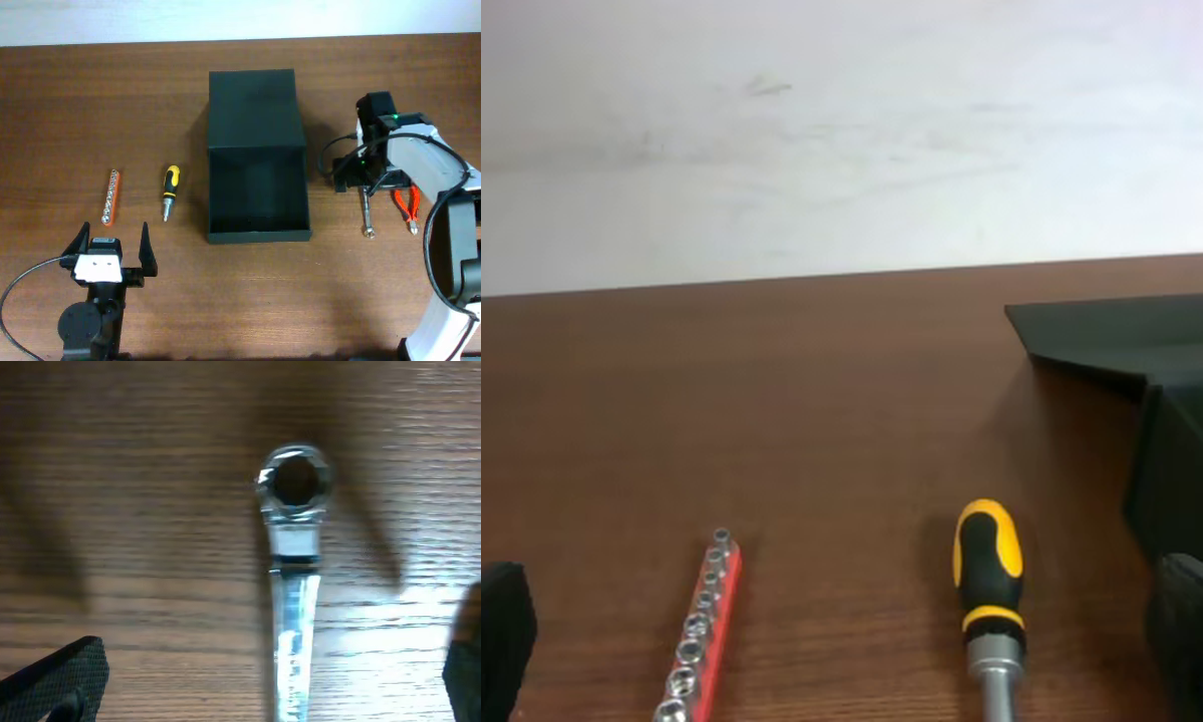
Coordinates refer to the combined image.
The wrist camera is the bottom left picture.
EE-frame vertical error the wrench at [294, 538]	3.0cm up.
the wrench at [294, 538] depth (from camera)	9.3cm.
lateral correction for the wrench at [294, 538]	0.5cm right.
